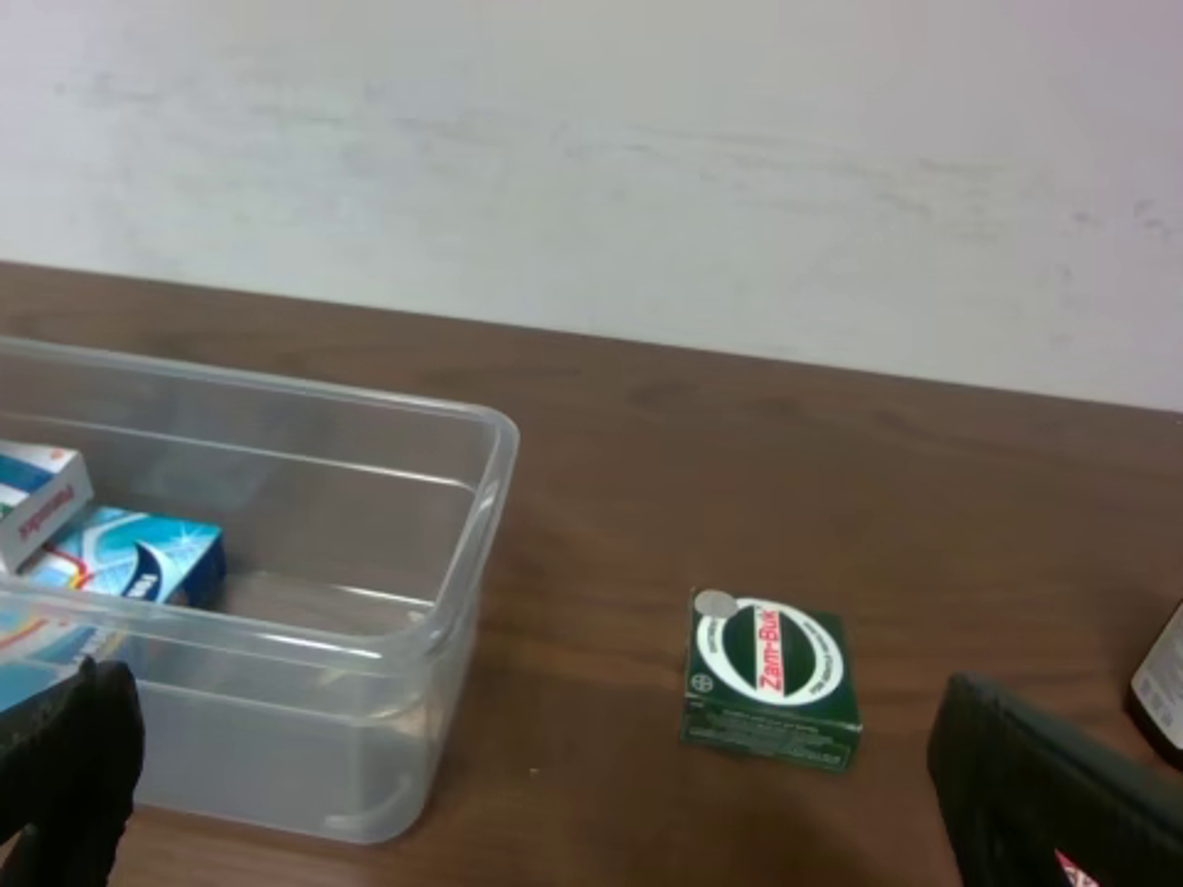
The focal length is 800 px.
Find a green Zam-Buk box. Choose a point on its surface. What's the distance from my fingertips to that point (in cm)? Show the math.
Where the fingertips would meet: at (533, 734), depth ≈ 9.5 cm
Green Zam-Buk box: at (770, 688), depth ≈ 29.1 cm
Forward = object depth - fingertip depth = 29.1 - 9.5 = 19.6 cm
Right of the fingertips ≈ 8.6 cm
Down from the fingertips ≈ 5.6 cm
Total distance = √(forward² + right² + down²) = √(19.6² + 8.6² + 5.6²) = 22.1 cm
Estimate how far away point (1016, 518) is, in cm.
44.9
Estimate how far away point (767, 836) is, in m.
0.269
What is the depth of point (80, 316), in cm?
57.6
